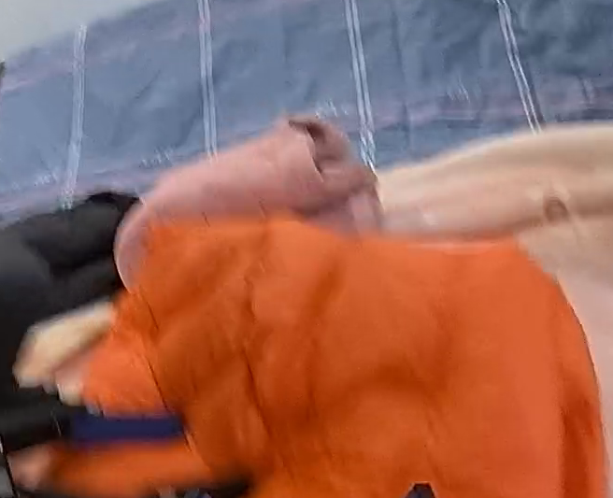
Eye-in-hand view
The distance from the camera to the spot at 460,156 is 75 centimetres.
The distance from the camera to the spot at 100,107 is 124 centimetres.
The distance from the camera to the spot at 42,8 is 138 centimetres.
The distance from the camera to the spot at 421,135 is 106 centimetres.
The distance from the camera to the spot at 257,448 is 22 centimetres.
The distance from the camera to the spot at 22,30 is 140 centimetres.
